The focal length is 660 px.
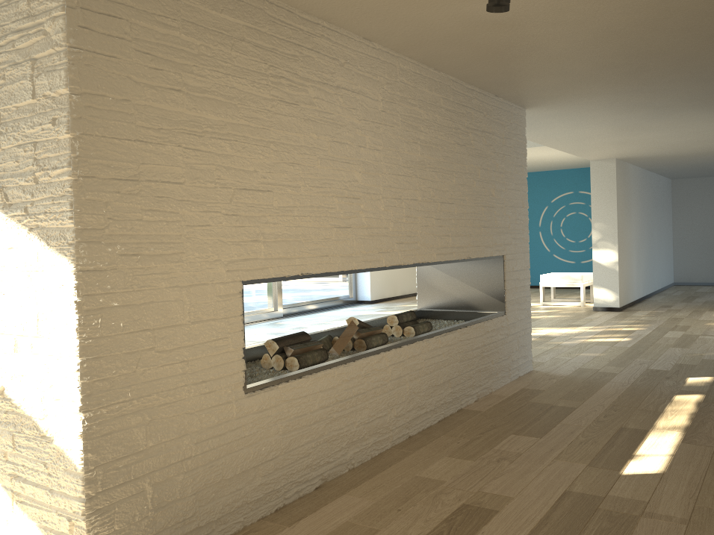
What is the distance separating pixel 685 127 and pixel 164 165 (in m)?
5.45

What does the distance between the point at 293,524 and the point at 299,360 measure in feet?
2.68

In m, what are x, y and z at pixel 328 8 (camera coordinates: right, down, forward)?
(-0.12, -1.04, 2.65)

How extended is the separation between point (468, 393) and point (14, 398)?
2.63 metres

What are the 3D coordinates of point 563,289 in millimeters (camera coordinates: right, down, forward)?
(3743, 405, 11985)

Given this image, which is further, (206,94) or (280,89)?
(280,89)

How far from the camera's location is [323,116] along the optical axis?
9.17ft

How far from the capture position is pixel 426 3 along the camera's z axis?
2.62m

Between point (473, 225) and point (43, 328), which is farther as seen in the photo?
point (473, 225)

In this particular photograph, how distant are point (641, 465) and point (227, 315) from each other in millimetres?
1901

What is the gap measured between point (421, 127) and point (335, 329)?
4.25 ft

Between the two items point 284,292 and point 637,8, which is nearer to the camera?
point 637,8

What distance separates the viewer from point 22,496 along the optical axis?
6.69 ft

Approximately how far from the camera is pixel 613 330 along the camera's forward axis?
22.5ft

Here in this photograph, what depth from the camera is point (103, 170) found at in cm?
190

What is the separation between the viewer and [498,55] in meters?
3.42

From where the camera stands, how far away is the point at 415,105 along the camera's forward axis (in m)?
3.46

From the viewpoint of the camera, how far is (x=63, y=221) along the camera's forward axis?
185 cm

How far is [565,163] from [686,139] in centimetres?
419

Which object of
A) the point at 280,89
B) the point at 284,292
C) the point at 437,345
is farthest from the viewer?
the point at 284,292

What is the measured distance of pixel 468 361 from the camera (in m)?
4.01

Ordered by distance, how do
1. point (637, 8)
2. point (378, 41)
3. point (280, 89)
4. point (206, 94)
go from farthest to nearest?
point (378, 41) > point (637, 8) > point (280, 89) > point (206, 94)

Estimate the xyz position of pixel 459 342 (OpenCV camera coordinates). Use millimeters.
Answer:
(606, 444, 3911)
